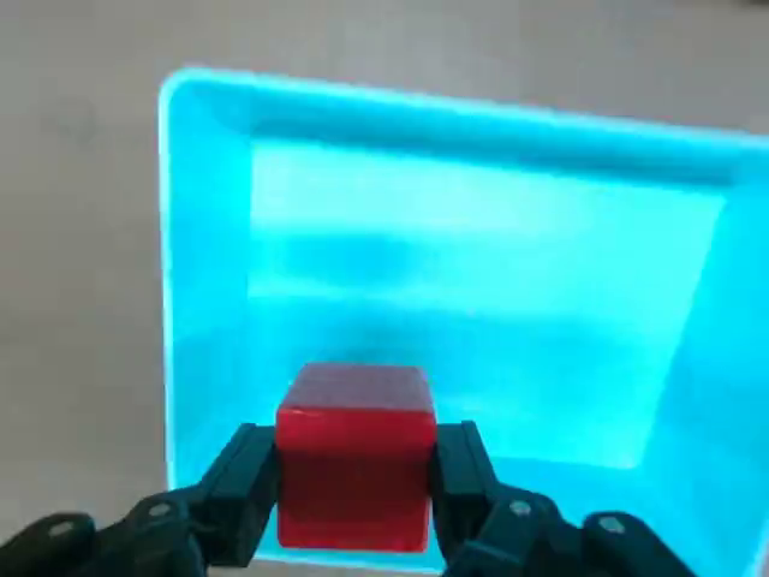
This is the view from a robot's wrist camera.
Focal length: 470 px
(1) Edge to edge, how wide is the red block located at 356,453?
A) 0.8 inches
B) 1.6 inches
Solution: B)
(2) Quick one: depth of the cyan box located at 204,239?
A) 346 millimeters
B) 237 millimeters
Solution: B)
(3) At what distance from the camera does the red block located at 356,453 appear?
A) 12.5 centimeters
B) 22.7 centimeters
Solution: A)
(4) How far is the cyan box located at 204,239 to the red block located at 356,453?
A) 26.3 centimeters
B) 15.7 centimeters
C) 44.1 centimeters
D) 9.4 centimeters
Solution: B)
